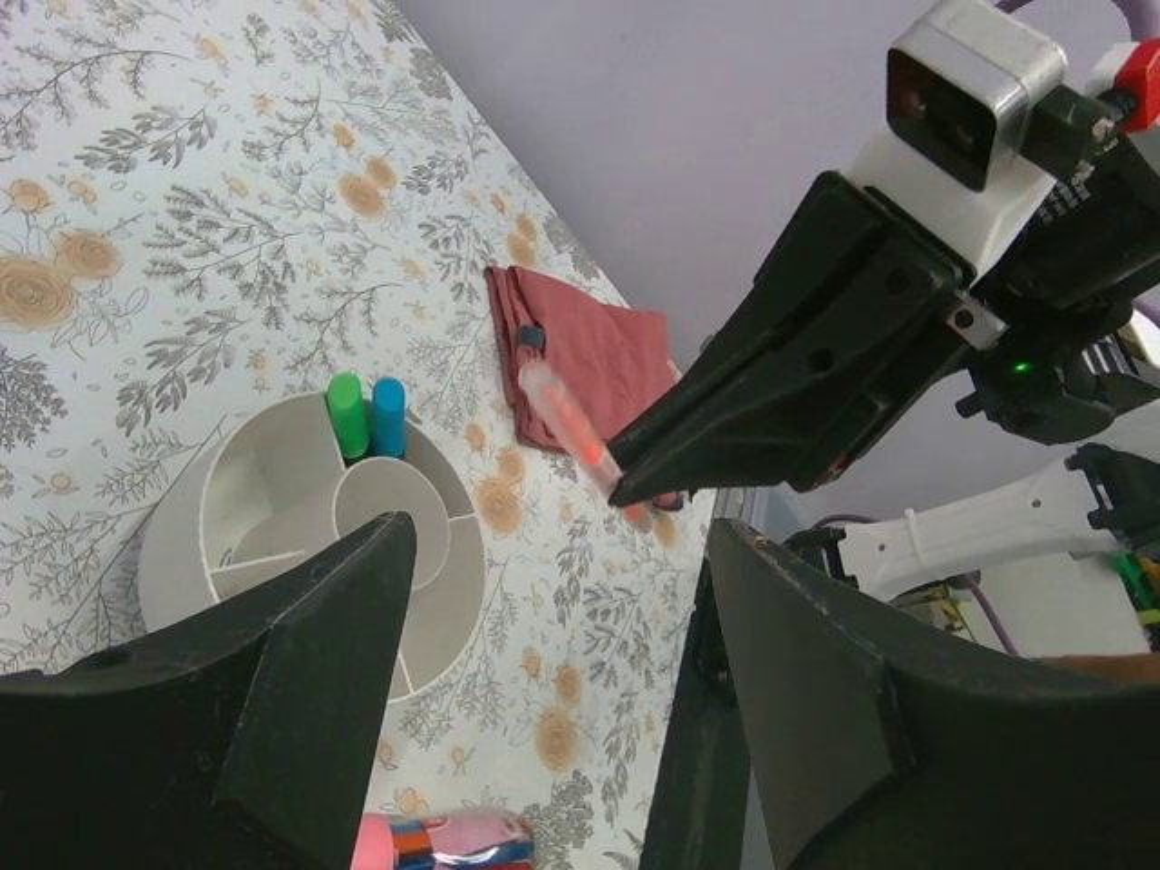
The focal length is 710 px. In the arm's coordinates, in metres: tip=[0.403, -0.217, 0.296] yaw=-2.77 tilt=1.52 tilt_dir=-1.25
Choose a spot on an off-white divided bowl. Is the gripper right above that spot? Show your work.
Off-white divided bowl: pixel (236, 490)
Where the gripper would land: (112, 738)
Error right in the picture ≈ 0.009 m
Error up in the picture ≈ 0.116 m
Picture right, in the arm's axes = (cos(yaw), sin(yaw)) = (cos(-2.77), sin(-2.77)) = (-0.932, -0.363)
Picture up, in the arm's axes = (-sin(yaw), cos(yaw)) = (0.363, -0.932)
Move = error right × picture right + error up × picture up = 0.009 × (-0.932, -0.363) + 0.116 × (0.363, -0.932) = (0.034, -0.111) m
New position = tip + move = (0.403, -0.217) + (0.034, -0.111) = (0.437, -0.328) m
Length of the move = √(0.034² + (-0.111)²) = 0.116 m
Lined up (within 0.02 m)? 0.116 ≥ 0.02, so no
